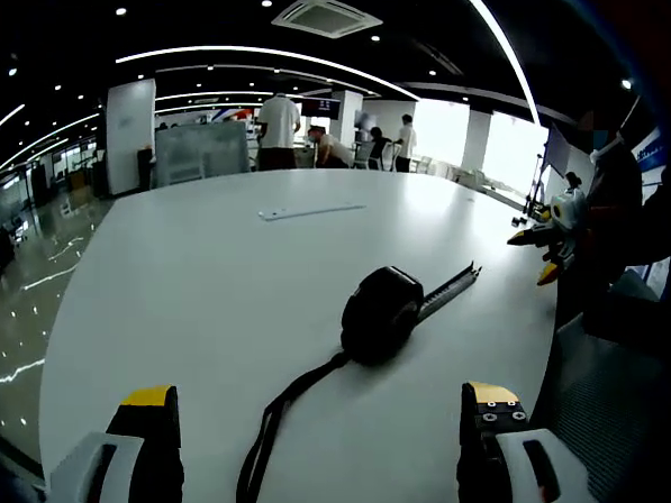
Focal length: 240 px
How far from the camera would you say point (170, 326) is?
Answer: 21.8 cm
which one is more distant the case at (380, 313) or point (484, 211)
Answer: point (484, 211)
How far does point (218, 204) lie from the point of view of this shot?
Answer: 58.7 cm
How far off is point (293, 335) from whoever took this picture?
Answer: 24.2 cm
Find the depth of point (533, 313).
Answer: 31.5 cm
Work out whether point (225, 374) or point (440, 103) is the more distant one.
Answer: point (440, 103)
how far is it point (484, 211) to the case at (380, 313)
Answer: 107.3 cm
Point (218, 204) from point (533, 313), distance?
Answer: 77.2 cm
